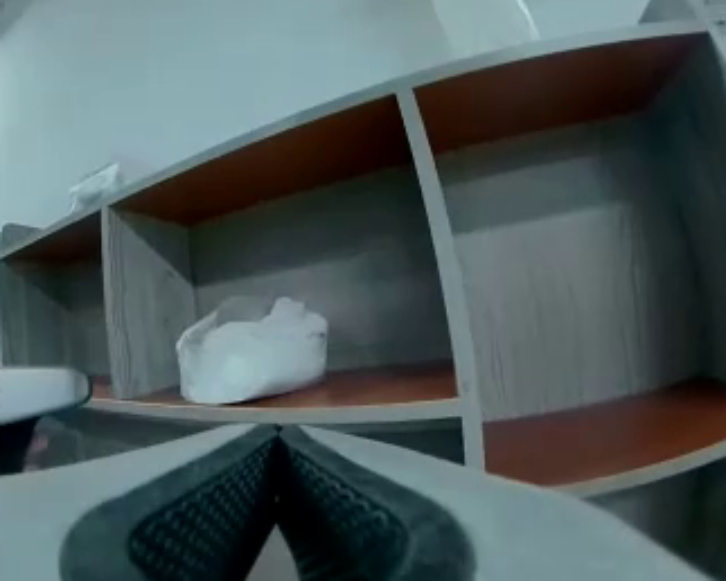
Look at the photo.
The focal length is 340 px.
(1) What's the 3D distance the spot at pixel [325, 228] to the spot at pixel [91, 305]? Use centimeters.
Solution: ~42.0cm.
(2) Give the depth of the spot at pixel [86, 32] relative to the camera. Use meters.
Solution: ~0.499m.
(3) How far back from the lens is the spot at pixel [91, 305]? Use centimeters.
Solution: ~44.6cm.
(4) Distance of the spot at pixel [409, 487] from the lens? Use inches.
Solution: ~3.0in.
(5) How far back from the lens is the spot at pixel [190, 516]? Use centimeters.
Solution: ~6.3cm.
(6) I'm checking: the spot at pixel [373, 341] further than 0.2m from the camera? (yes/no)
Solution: Yes.
